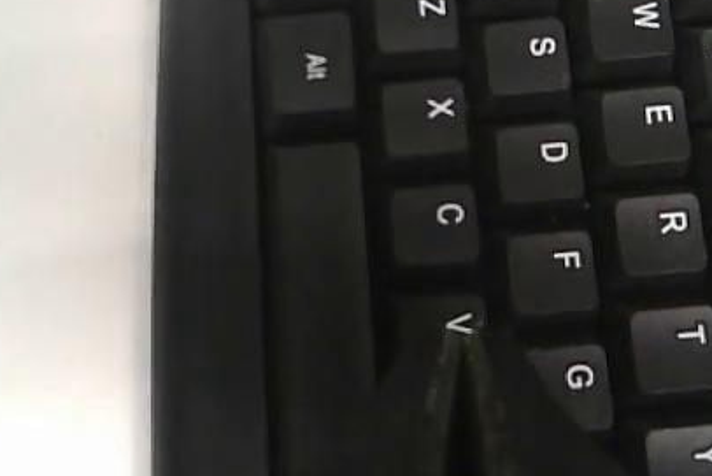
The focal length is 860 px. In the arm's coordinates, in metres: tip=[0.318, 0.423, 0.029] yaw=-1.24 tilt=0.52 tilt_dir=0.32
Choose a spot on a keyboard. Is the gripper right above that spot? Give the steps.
Keyboard: at (584, 78)
Going straight down, the gripper lands at: (455, 420)
Gap right in the picture ≈ 0.022 m
Gap up in the picture ≈ 0.059 m
Picture right, in the arm's axes = (cos(yaw), sin(yaw)) = (cos(-1.24), sin(-1.24)) = (0.325, -0.946)
Picture up, in the arm's axes = (-sin(yaw), cos(yaw)) = (0.946, 0.325)
Move = gap right * picture right + gap up * picture up = 0.022 * (0.325, -0.946) + 0.059 * (0.946, 0.325) = (0.063, -0.002) m
Target = tip + move = (0.318, 0.423) + (0.063, -0.002) = (0.381, 0.421) m
Distance to move = sqrt(0.063^2 + (-0.002)^2) = 0.063 m
Lined up (within 0.02 m)? 0.063 >= 0.02, so no
